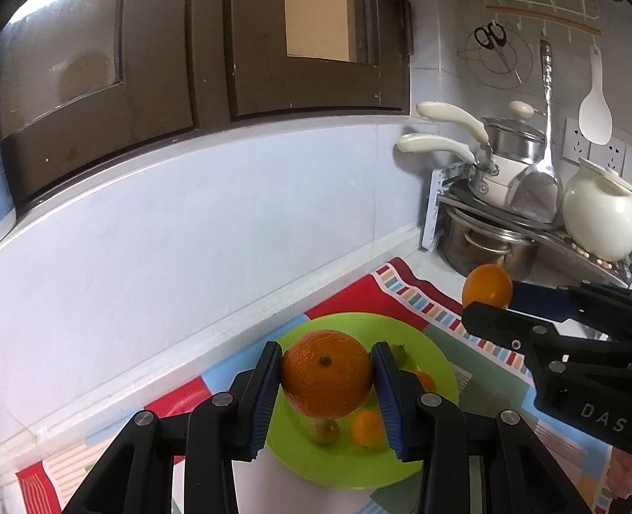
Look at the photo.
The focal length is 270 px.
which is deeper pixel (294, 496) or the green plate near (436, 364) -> green plate near (436, 364)
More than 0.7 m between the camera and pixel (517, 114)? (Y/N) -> N
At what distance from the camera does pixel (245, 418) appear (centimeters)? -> 6.9
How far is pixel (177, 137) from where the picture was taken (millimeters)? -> 242
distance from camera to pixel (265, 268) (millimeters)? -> 308
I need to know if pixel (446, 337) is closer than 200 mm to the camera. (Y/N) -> N
